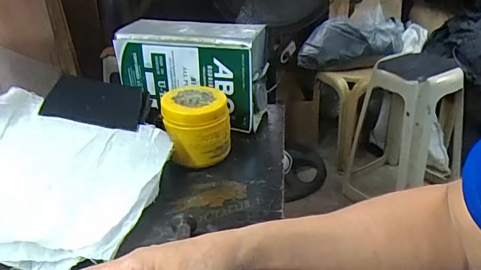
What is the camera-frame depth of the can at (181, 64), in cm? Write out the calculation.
Edge pixels: (117, 66), (269, 66)
Actual span across the line of sight ≈ 25.6 cm
Span in pixels = 269 - 117 = 152 px
Focal length ≈ 410 px
Distance from the camera = focal length × actual span / span in pixels = 410 × 25.6 / 152 = 69.1 cm
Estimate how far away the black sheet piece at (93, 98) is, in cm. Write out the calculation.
Edge pixels: (44, 98), (145, 117)
Actual span across the line of sight ≈ 13.5 cm
Span in pixels = √((145 - 44)² + (117 - 98)²) = 103 px
Distance from the camera = focal length × actual span / span in pixels = 410 × 13.5 / 103 = 53.7 cm
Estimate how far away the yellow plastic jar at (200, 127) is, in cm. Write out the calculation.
Edge pixels: (195, 86), (195, 168)
Actual span across the line of sight ≈ 12.2 cm
Span in pixels = 168 - 86 = 82 px
Distance from the camera = focal length × actual span / span in pixels = 410 × 12.2 / 82 = 61.0 cm
